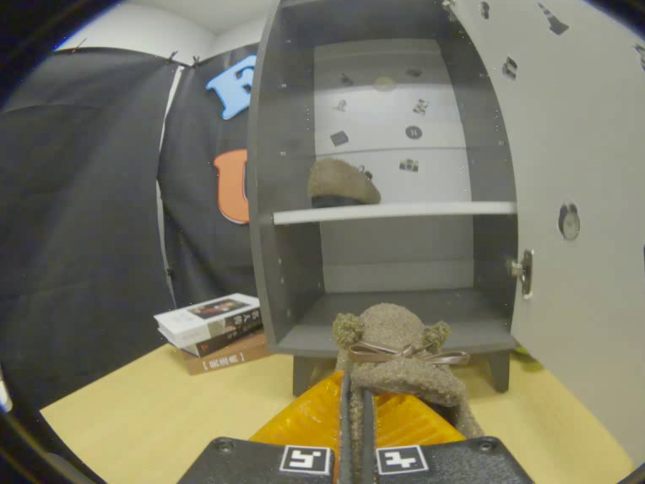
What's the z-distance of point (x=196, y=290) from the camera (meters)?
About 0.915 m from the camera.

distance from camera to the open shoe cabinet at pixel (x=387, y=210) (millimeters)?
I'd say 344 mm.

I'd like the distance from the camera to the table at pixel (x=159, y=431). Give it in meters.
It's roughly 0.265 m from the lens.

